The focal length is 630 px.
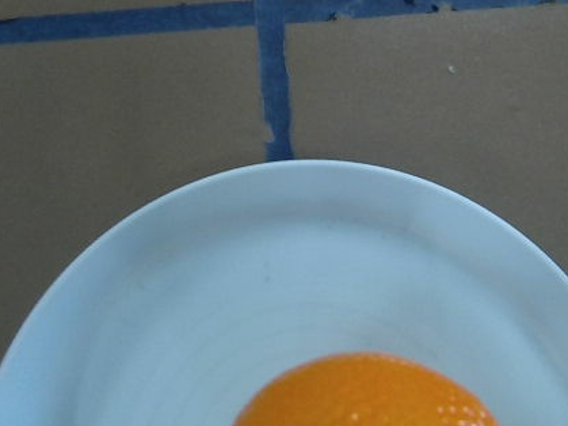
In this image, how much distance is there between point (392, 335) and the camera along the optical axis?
203 mm

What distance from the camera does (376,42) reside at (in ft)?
0.73

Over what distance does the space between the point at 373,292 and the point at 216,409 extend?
6.3 cm

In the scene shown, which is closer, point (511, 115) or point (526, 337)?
point (526, 337)

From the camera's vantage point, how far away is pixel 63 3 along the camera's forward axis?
23.0cm

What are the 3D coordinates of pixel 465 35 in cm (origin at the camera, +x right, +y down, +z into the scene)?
(6.5, -6.4, 22.0)

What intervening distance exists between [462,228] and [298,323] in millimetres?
61

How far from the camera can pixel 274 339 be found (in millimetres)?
206

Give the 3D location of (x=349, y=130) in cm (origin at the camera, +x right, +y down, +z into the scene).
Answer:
(2.3, -2.9, 21.8)

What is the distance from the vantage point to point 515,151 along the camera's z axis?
0.21m

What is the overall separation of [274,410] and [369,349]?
48 millimetres

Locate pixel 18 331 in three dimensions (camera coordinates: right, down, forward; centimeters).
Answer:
(-8.9, 4.0, 21.6)

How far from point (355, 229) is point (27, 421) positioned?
0.12 meters

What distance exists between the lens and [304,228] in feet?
0.67

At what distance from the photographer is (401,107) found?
218 millimetres

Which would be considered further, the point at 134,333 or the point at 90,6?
the point at 90,6

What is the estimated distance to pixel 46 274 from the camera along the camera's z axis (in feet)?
0.71

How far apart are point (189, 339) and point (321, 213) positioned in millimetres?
60

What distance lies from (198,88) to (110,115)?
0.03 metres

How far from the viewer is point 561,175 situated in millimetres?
212

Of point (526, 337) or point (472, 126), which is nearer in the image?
point (526, 337)
